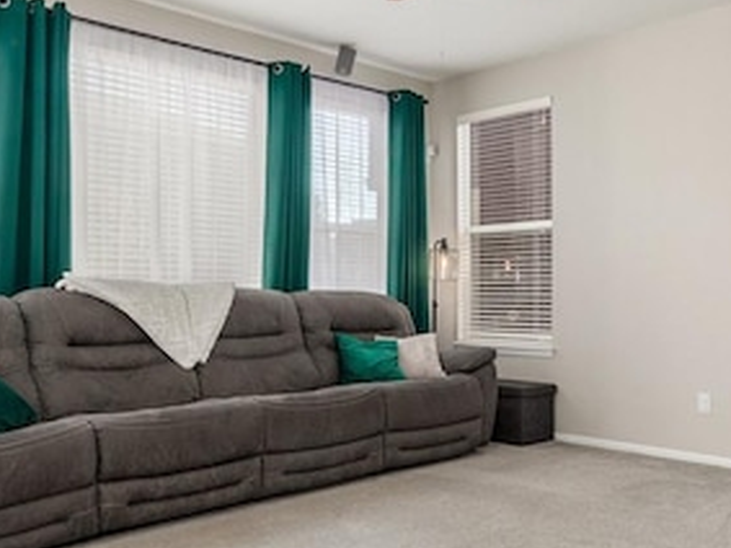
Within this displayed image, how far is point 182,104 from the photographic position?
4854mm

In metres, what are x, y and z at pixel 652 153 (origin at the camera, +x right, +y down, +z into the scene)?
(1.78, -0.74, 4.95)

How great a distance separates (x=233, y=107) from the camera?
16.7 ft

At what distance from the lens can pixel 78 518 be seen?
3.21 meters

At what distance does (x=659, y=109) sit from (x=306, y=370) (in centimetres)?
268

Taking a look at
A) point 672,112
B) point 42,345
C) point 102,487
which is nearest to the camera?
point 102,487

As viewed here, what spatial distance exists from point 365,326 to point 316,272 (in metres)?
0.57

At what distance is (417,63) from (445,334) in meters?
2.06

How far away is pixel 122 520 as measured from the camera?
11.0ft

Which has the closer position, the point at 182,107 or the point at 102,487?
the point at 102,487

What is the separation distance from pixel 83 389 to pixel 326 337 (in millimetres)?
1604

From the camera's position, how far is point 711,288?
15.2ft

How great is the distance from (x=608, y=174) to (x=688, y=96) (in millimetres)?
695

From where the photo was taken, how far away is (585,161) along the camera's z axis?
5344 millimetres

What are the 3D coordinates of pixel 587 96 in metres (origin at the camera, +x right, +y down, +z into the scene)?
(1.48, -1.17, 5.31)

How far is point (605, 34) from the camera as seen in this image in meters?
5.16

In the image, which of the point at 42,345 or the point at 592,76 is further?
the point at 592,76

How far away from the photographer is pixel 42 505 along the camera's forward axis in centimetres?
310

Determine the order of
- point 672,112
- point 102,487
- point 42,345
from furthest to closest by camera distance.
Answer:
point 672,112
point 42,345
point 102,487

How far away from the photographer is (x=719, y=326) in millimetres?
4604

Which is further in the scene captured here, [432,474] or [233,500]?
[432,474]

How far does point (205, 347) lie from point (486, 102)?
9.63ft

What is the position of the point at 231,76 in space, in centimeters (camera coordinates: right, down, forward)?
(-83, -123, 509)
